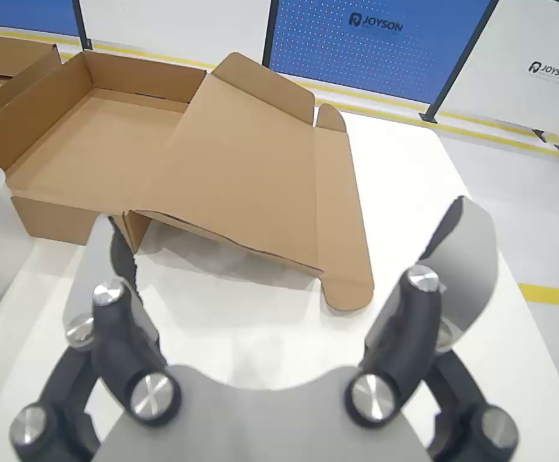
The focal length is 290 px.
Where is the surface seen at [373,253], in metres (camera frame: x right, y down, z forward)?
(0.117, 0.027, 0.368)

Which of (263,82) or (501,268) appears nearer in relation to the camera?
(501,268)

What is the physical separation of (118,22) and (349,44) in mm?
1825

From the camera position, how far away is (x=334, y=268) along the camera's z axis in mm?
337

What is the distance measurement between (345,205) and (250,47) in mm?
2289

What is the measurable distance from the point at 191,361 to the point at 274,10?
2411mm

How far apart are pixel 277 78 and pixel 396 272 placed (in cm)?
35.5

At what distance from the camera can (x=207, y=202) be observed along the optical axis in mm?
298

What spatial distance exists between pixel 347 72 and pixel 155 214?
8.160 feet

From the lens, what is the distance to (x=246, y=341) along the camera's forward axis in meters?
0.277

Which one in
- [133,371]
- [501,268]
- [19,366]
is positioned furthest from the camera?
[501,268]

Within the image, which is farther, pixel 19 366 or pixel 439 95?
pixel 439 95

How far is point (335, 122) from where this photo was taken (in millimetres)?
518

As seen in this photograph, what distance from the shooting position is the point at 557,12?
1761 millimetres

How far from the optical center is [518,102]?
2.287 m

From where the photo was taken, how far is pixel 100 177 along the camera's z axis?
35.7 centimetres

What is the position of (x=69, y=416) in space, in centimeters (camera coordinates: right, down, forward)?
(-5.2, 4.6, 7.1)

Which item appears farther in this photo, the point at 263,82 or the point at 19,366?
the point at 263,82

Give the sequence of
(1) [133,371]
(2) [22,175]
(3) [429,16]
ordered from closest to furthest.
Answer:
(1) [133,371] → (2) [22,175] → (3) [429,16]

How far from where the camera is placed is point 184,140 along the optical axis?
0.334 metres

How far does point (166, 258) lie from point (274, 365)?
152mm

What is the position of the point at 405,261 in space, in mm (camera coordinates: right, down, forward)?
(156, 37, 368)

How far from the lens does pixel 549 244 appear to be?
63.22 inches
